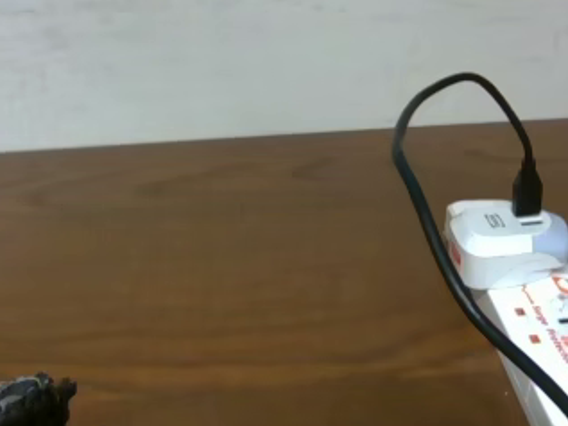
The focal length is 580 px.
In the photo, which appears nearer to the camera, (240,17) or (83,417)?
(83,417)

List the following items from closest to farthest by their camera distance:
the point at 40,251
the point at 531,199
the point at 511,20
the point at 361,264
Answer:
the point at 531,199
the point at 361,264
the point at 40,251
the point at 511,20

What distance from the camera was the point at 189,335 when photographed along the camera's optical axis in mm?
364

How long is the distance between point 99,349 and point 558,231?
0.930ft

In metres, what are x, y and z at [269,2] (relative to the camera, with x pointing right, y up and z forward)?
(-0.012, 0.198, 0.553)

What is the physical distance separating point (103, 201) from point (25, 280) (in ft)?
0.367

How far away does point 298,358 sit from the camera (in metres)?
0.338

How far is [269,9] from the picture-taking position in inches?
21.89

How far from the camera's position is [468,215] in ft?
1.128

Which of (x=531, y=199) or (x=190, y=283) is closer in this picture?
(x=531, y=199)

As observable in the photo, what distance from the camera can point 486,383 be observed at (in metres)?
0.305

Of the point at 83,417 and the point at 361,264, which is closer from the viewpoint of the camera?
the point at 83,417

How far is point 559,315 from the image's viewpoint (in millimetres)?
308

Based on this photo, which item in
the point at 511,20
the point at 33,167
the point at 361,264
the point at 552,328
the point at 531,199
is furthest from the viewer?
the point at 33,167

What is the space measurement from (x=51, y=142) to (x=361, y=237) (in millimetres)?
362

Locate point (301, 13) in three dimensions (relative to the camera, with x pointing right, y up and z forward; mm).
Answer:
(18, 191, 557)

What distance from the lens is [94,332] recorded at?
0.375 m

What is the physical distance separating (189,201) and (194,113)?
0.133 meters

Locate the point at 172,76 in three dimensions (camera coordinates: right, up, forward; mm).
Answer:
(-108, 135, 588)

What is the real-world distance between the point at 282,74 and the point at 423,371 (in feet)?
1.184

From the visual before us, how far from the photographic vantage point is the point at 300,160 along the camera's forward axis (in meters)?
0.563

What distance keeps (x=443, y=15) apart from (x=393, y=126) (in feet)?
0.403

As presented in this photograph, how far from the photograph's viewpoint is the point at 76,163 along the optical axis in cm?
59.8
